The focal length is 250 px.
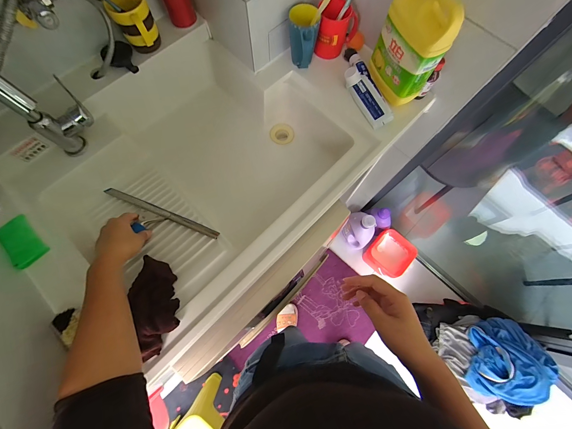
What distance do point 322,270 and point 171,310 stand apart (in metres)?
1.16

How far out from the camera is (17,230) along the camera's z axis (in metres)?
0.50

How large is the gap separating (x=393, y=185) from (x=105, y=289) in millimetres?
1197

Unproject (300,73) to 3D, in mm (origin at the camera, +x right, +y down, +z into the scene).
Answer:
(38, -373, 665)

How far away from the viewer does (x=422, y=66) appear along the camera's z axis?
0.51m

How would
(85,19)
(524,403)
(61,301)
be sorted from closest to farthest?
1. (61,301)
2. (85,19)
3. (524,403)

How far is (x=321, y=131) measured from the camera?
2.497 feet

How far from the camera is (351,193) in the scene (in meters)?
1.37

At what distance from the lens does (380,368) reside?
47.7 cm

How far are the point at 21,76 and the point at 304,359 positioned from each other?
0.78 metres

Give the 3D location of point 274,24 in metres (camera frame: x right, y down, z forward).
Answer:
(-0.026, -0.440, 0.581)

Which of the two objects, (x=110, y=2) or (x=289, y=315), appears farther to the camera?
(x=289, y=315)

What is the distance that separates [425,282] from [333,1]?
1586 mm

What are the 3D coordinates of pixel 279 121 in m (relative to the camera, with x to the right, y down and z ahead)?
(-0.020, -0.282, 0.761)

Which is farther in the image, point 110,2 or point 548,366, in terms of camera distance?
point 548,366

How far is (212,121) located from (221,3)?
31.7 centimetres

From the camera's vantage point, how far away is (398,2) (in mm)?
488

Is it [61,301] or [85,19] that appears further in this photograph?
[85,19]

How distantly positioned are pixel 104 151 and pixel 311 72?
0.58 meters

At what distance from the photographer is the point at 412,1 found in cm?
46.9

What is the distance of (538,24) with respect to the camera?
1.478 feet

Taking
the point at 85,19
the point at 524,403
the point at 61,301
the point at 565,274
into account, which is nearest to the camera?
the point at 61,301

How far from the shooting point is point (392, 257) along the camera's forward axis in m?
1.46
